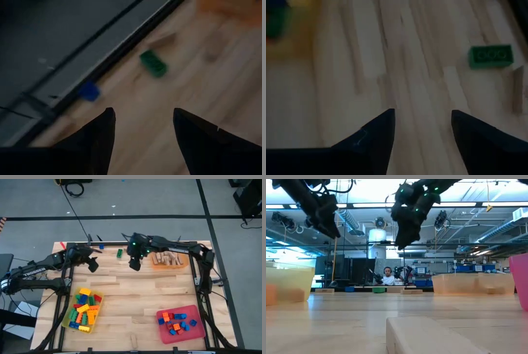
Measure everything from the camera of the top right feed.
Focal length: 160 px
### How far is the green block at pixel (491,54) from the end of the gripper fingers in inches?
8.2

